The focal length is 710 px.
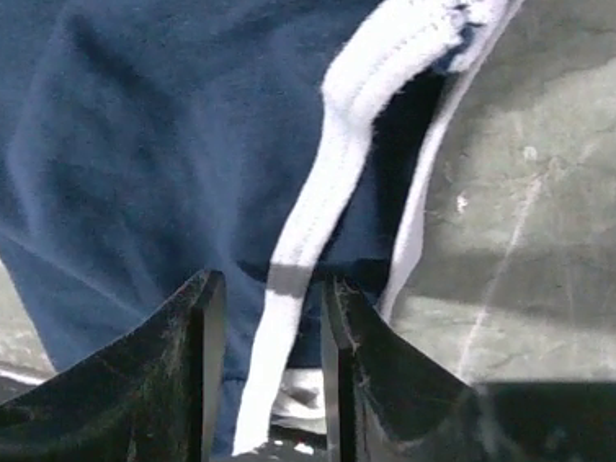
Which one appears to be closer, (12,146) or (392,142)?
(392,142)

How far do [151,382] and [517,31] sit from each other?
2.90 inches

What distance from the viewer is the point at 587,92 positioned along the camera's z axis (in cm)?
10.8

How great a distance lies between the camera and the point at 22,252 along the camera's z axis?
178 millimetres

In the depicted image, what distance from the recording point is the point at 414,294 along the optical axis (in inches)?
5.95

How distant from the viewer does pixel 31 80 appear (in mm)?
147

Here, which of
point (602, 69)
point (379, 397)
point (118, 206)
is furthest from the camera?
point (118, 206)

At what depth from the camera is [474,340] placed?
0.152 meters

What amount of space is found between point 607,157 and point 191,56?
0.237 ft

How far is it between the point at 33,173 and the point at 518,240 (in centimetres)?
10.1

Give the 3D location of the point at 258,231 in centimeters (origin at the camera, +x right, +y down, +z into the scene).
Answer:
(-1.0, 0.0, 14.4)

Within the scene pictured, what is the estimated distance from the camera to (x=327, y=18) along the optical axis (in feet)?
0.357

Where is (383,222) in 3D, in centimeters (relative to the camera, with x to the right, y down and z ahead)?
(1.4, -0.2, 13.2)

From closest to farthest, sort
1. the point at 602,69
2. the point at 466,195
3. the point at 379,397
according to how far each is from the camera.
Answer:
1. the point at 379,397
2. the point at 602,69
3. the point at 466,195

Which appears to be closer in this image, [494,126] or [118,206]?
[494,126]

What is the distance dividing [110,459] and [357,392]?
0.101 feet

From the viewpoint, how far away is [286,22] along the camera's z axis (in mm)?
113

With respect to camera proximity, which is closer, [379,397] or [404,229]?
[379,397]

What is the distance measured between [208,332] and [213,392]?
0.057 feet

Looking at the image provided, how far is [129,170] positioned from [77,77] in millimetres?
22

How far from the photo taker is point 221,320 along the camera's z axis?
0.159 metres

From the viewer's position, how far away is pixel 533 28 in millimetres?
106

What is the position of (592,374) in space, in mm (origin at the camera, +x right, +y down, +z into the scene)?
(57, 29, 144)
